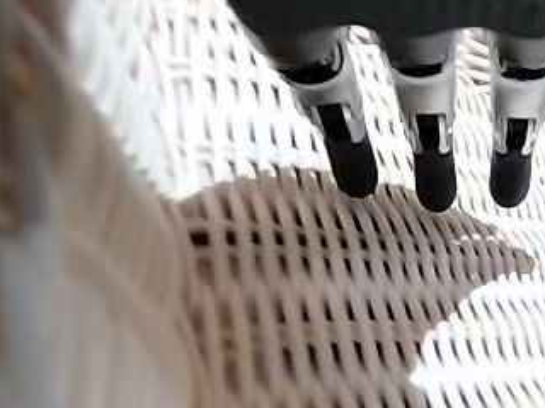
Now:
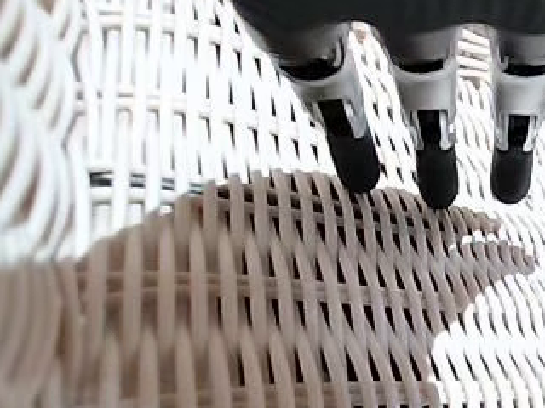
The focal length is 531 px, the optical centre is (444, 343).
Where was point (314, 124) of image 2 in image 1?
hidden
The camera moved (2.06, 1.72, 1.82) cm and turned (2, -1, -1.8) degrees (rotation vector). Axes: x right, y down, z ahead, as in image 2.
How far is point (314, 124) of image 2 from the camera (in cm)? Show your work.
Same point in image 1: hidden, so can't triangulate
Depth by eye ≈ 17.2 cm
